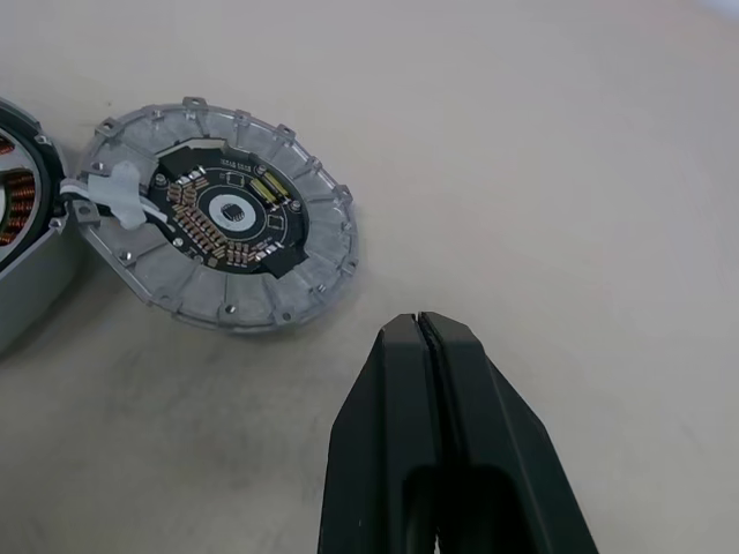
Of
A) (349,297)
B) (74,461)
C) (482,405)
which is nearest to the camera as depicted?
(482,405)

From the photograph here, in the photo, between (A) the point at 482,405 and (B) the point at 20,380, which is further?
(B) the point at 20,380

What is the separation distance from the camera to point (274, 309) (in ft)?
0.451

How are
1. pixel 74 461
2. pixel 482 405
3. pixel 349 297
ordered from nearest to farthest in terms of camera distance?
pixel 482 405 → pixel 74 461 → pixel 349 297

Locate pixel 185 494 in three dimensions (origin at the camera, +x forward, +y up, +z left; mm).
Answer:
(125, -60, 50)

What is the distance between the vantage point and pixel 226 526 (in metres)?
0.124

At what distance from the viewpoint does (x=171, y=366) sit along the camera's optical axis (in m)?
0.141

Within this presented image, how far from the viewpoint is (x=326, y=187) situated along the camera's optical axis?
0.170 meters

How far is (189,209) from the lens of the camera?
0.144 m

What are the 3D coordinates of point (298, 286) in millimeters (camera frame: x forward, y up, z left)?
(146, -3, 21)

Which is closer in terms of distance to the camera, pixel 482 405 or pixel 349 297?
pixel 482 405

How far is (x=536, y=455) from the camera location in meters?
0.061

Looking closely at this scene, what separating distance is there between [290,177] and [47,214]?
0.249 ft

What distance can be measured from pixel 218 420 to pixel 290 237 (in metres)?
0.062

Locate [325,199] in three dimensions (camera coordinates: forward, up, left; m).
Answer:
(0.167, 0.029, 0.014)

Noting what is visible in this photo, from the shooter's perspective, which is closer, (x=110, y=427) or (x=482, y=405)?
(x=482, y=405)

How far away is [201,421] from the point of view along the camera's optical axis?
0.136 m

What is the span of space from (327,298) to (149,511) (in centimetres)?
7.8

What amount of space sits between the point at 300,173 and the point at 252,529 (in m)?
0.117

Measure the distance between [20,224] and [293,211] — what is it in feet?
0.258

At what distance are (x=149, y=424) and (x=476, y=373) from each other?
105mm

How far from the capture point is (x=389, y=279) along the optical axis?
7.09 inches

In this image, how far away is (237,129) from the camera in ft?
0.541
